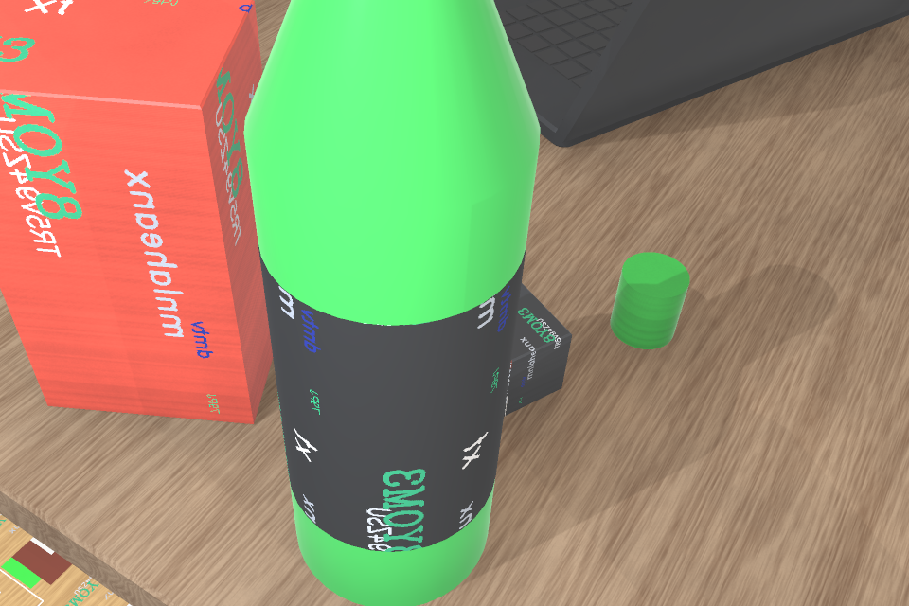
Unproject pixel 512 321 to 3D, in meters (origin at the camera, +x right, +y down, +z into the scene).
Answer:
(0.017, 0.005, 0.274)

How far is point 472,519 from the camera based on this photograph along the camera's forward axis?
0.33 m

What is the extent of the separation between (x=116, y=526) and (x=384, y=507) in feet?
0.42

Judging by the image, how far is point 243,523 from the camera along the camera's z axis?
0.37 m

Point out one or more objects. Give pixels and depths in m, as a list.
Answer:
- cylinder (649, 300): 0.423 m

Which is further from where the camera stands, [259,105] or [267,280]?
[267,280]

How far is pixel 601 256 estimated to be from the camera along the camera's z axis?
492 mm

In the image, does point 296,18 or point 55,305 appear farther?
point 55,305

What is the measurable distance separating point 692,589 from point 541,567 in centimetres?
5.8

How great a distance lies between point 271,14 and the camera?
660 mm

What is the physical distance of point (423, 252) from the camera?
22.4 cm

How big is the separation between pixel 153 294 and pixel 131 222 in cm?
3.5

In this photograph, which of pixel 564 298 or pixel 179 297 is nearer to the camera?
pixel 179 297

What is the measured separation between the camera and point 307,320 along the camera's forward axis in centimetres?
24.8

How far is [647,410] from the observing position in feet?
1.37

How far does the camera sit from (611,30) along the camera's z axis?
0.64 metres

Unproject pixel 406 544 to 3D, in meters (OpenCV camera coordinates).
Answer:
(-0.016, 0.081, 0.315)

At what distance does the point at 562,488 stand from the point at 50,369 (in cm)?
21.7
